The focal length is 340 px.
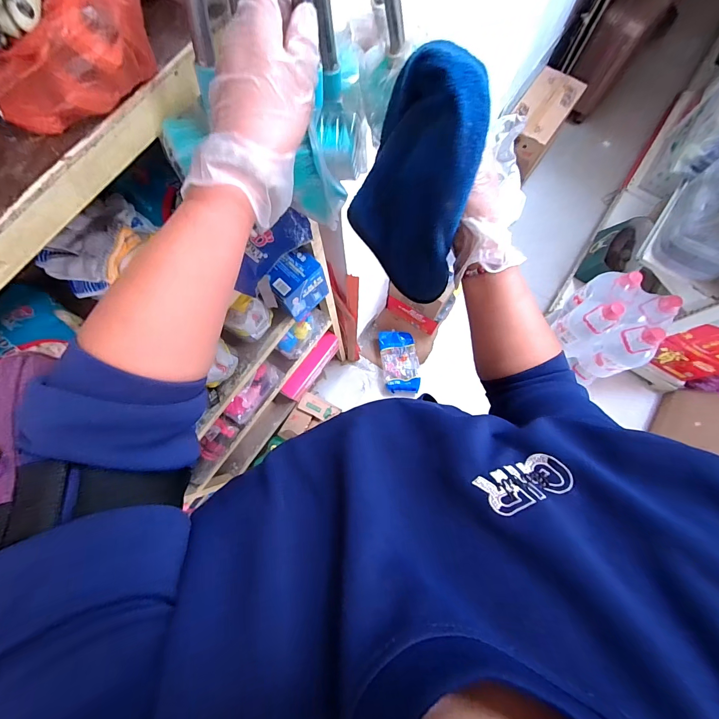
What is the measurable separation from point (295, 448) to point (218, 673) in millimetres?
164

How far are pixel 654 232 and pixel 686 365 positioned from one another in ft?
2.443

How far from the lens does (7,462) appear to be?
180mm

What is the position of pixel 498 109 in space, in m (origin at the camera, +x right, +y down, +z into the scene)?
(0.633, -1.139, 1.536)

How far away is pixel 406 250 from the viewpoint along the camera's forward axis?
1.179 ft

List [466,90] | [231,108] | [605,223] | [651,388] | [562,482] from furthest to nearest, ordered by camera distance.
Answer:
[605,223] → [651,388] → [466,90] → [231,108] → [562,482]

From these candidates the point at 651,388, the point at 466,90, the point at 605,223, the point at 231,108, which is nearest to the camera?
the point at 231,108

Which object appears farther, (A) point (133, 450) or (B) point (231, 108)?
(B) point (231, 108)

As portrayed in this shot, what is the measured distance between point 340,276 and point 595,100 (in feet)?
7.262

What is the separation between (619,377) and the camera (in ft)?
5.671

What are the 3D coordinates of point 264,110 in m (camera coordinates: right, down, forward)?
(-0.060, -0.157, 0.213)

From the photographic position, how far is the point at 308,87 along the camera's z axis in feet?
0.745

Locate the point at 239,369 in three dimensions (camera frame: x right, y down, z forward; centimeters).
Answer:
(-30.2, 2.5, 85.1)

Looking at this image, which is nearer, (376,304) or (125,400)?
(125,400)

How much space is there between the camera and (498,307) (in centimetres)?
34.9

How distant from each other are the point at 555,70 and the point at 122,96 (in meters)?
2.338

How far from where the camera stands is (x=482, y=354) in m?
0.383

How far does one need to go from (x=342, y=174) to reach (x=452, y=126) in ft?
0.625

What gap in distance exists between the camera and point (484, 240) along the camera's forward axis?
31.0 centimetres

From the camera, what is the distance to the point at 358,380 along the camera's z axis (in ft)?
6.109

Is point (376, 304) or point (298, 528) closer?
point (298, 528)

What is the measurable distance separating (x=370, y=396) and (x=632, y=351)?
1144 millimetres

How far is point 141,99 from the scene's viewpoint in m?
0.291
